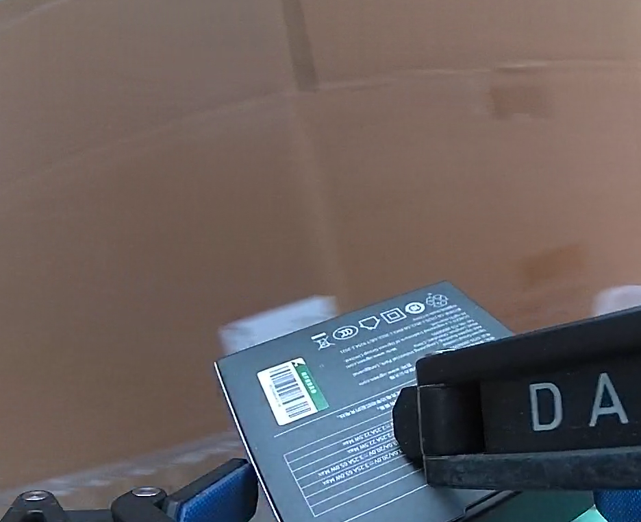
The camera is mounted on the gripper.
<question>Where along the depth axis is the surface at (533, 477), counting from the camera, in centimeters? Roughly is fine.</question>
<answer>About 7cm</answer>
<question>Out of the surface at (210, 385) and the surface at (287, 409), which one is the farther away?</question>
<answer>The surface at (210, 385)</answer>
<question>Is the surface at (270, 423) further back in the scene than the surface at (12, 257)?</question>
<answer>No</answer>
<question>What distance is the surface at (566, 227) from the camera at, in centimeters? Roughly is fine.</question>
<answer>About 41cm</answer>
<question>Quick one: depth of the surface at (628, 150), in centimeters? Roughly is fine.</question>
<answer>About 41cm</answer>
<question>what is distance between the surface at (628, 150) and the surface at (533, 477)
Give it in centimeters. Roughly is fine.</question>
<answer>About 45cm</answer>
